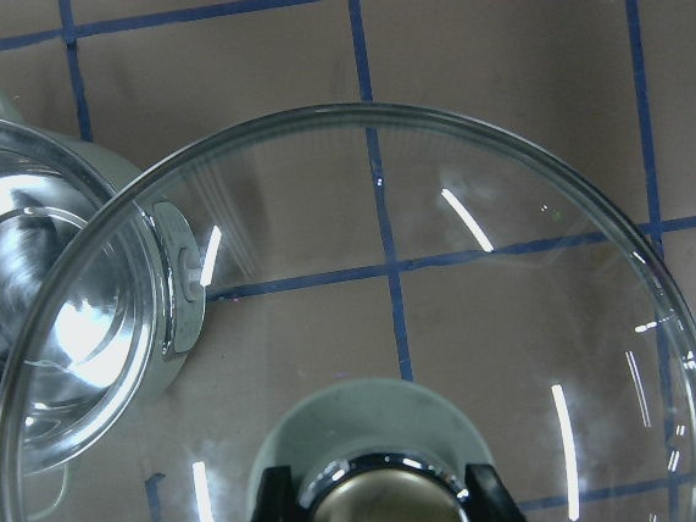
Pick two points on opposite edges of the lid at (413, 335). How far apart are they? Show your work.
Physical span ~ 23.7 cm
Opposite edges: (16, 350), (695, 326)
Apparent span = sqrt((695 - 16)**2 + (350 - 326)**2) = 679 px
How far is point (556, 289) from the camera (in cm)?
45.8
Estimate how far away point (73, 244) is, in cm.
19.4
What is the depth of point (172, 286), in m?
0.377
